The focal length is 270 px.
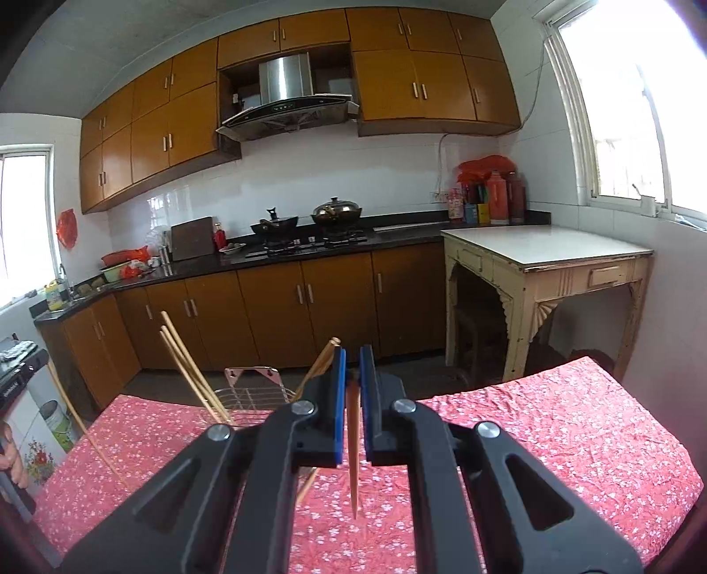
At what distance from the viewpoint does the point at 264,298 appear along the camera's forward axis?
1.479m

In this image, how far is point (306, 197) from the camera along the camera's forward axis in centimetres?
185.7

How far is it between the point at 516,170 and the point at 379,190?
1.053 meters

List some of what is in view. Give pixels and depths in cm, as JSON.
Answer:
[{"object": "cream side table", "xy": [543, 261], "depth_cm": 60.8}]

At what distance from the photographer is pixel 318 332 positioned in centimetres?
155.4

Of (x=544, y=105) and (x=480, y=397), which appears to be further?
(x=544, y=105)

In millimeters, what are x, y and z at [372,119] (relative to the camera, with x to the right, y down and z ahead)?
(120, -990, 1377)

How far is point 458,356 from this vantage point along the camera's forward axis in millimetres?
1358

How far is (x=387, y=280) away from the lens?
1463mm

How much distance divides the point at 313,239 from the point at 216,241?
839 millimetres

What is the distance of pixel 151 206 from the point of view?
182.7 cm

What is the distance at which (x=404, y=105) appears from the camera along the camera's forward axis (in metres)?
1.340

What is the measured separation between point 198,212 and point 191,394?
1374mm

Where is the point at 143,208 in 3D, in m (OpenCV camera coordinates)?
(-1.871, -0.713, 1.828)

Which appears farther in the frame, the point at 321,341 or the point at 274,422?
the point at 321,341

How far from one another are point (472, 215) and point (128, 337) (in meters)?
2.741

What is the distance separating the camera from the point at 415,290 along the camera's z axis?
1486 millimetres

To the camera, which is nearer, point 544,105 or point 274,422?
point 274,422
